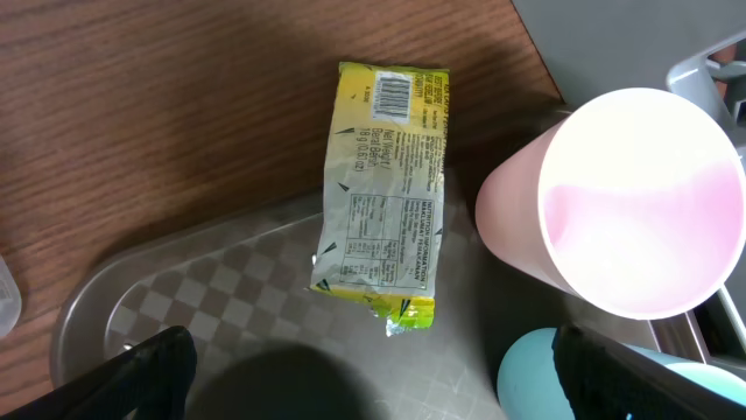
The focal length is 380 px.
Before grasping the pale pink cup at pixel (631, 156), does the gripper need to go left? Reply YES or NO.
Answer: NO
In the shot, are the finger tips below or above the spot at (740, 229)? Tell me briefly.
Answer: In the shot, the finger tips are below the spot at (740, 229).
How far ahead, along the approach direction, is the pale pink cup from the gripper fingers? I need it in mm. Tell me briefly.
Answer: The pale pink cup: 60 millimeters.
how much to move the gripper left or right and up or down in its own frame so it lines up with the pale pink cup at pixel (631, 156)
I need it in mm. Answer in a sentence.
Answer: It's 93 millimeters right and 30 millimeters up.
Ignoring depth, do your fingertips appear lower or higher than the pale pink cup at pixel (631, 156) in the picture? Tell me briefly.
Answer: The fingertips are lower in the picture.
